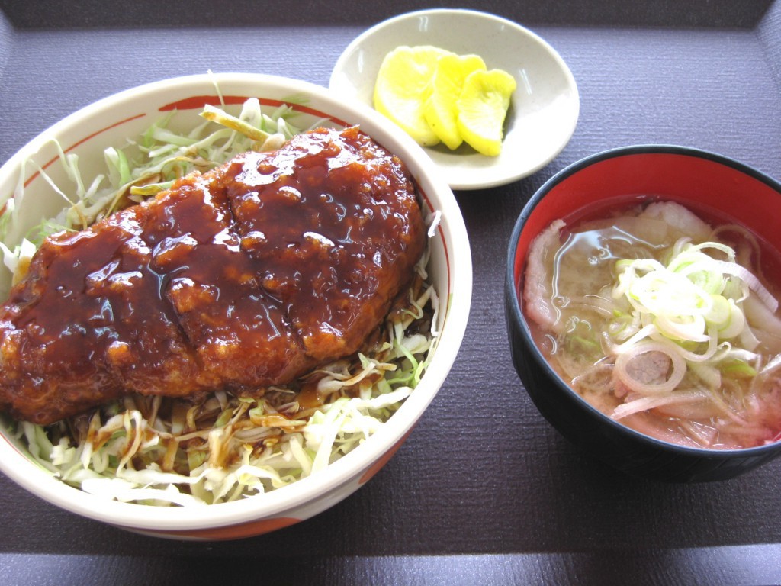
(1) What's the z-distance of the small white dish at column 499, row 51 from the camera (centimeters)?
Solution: Maybe 37 centimeters.
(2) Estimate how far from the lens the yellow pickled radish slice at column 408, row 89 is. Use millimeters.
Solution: Its depth is about 360 millimeters.
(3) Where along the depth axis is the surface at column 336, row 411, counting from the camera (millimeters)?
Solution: The depth is 252 millimeters.
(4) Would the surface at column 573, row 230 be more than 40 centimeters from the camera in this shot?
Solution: No.
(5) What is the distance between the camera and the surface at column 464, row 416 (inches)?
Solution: 11 inches or so.
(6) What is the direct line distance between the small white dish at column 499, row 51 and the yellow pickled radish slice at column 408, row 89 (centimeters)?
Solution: Close to 5 centimeters.
